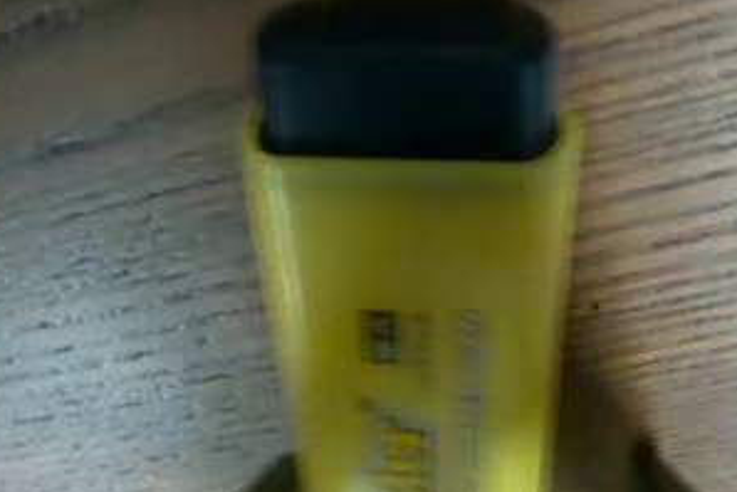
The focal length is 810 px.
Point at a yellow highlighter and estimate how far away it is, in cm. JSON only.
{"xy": [411, 147], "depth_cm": 5.8}
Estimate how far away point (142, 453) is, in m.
0.098
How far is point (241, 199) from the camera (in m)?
0.077
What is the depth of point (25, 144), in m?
0.075
